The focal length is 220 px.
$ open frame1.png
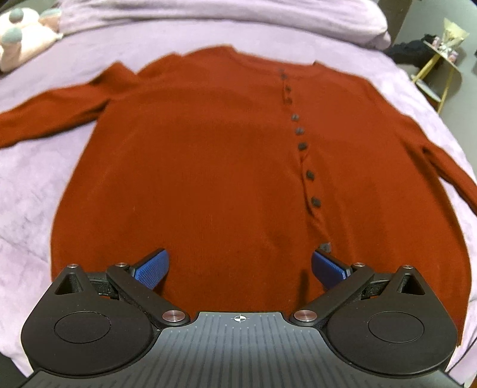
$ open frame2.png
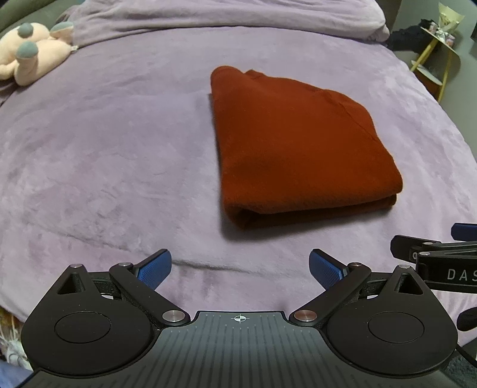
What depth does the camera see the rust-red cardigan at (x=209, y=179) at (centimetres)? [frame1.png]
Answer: About 21.4 cm.
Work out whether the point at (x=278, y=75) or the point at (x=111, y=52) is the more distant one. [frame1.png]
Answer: The point at (x=111, y=52), it's more distant.
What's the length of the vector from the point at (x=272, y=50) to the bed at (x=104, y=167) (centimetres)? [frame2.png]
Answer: About 48.7 cm, straight-line.
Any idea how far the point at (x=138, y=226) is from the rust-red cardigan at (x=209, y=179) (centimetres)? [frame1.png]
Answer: Looks like 8.0 cm.
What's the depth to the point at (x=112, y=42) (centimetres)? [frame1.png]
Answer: About 44.2 cm from the camera.
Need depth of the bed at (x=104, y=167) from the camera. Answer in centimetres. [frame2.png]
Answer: Roughly 25.9 cm.
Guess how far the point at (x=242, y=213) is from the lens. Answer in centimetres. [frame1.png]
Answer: Close to 19.9 cm.
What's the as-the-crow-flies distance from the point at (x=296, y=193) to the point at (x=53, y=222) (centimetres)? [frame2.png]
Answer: approx 29.1 cm
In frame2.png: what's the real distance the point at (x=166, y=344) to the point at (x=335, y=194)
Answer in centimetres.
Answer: My estimate is 19.1 cm.
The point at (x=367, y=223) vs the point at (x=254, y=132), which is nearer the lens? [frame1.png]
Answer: The point at (x=367, y=223) is nearer the lens.
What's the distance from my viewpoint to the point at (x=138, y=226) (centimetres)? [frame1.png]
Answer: The depth is 18.3 cm.
